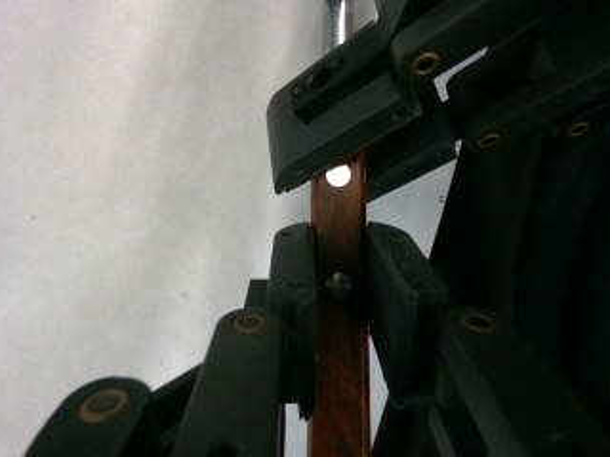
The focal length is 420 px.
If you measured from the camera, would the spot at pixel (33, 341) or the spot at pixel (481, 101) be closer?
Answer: the spot at pixel (481, 101)
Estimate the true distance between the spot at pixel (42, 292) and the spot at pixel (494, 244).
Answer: around 18.4 cm
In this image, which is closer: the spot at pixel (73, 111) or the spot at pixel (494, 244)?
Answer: the spot at pixel (73, 111)
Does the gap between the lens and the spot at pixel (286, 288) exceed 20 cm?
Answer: no
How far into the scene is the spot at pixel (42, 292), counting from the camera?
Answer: around 14.0 cm
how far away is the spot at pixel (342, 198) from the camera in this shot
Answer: around 9.2 cm
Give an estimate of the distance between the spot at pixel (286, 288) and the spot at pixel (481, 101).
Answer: around 7.1 cm
